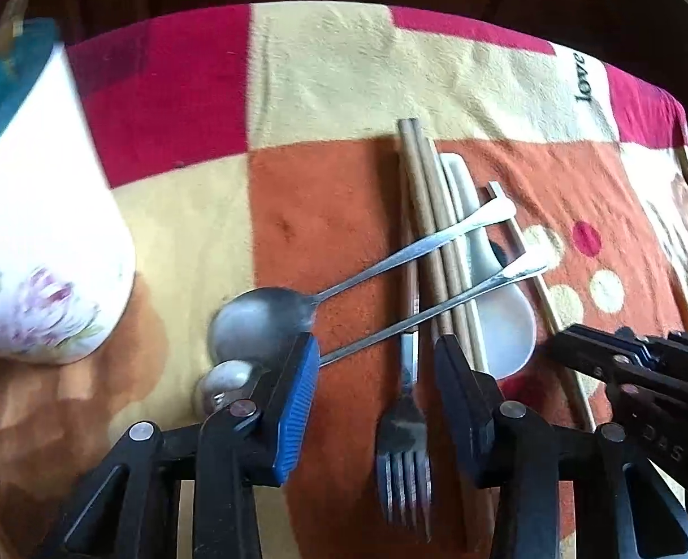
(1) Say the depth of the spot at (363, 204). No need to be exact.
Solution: about 18cm
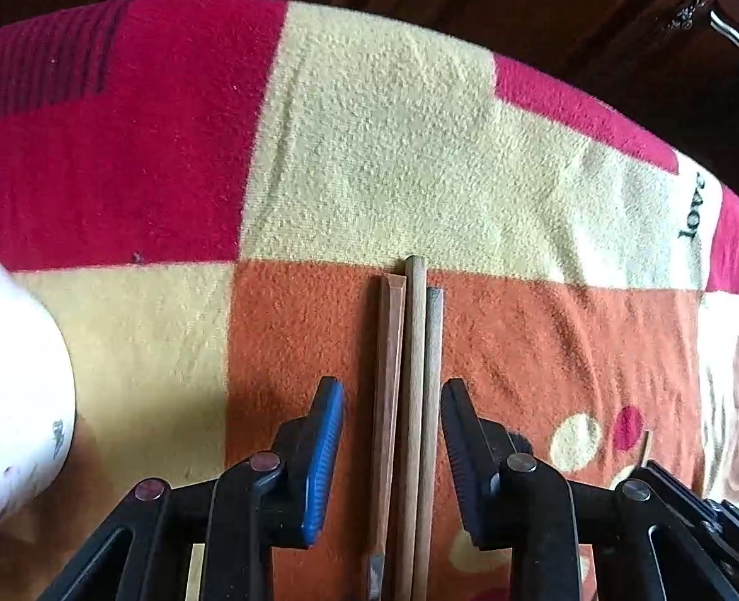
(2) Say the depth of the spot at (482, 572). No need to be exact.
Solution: about 14cm
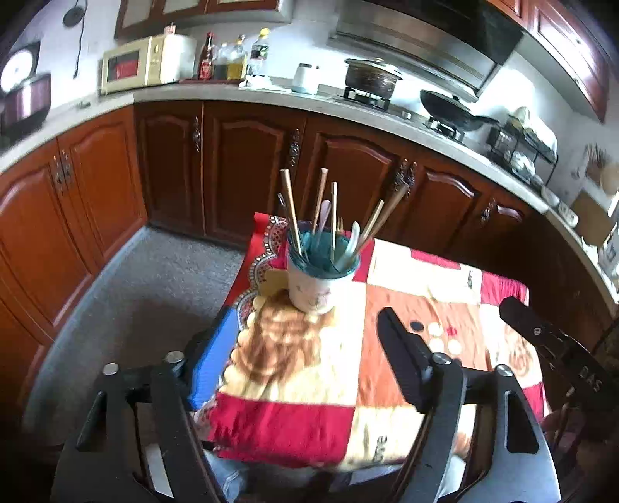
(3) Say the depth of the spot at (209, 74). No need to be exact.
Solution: about 85cm
